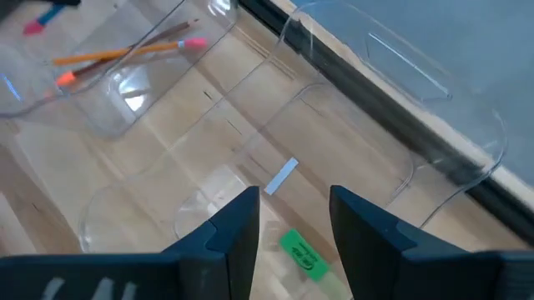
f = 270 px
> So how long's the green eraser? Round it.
Looks like 5 cm.
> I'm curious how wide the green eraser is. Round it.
I'd say 2 cm.
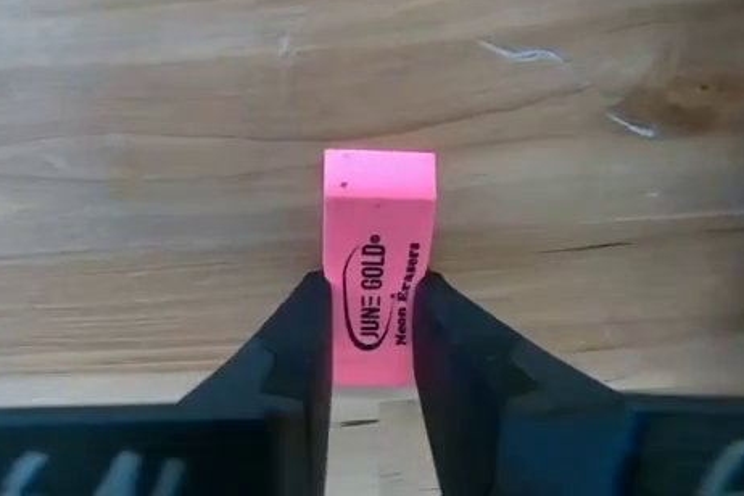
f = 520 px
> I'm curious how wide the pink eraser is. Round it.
I'd say 2 cm.
